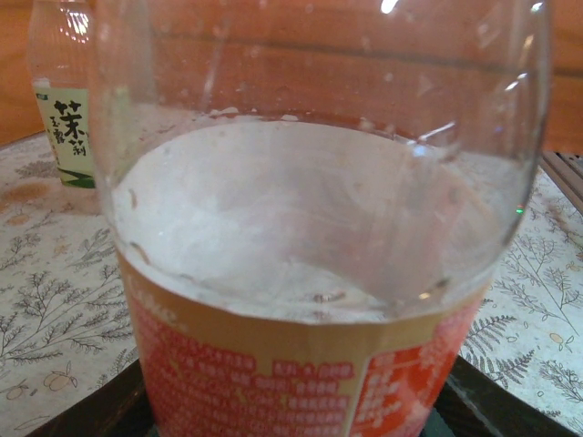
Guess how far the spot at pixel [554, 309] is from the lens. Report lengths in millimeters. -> 270
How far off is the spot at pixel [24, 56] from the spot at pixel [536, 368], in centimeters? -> 69.5
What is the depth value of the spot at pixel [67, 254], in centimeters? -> 28.5
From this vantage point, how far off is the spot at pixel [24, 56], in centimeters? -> 50.8
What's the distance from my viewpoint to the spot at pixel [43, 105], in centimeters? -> 28.2
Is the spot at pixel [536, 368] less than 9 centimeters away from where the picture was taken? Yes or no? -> No
